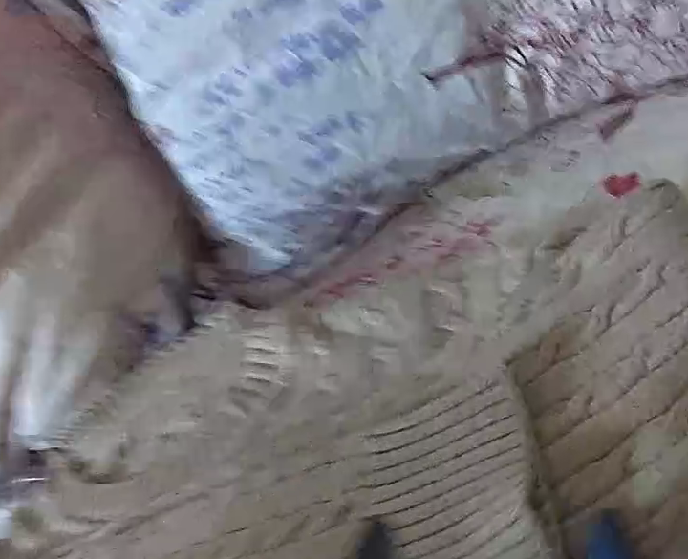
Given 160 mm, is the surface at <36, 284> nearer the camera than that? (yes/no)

no

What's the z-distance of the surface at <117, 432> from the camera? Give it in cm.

30.5

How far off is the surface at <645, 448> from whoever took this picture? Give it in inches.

5.2

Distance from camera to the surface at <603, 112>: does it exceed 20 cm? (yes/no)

yes

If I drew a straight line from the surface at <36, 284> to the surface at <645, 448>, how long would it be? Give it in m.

0.293

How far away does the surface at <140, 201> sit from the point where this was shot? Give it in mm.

300

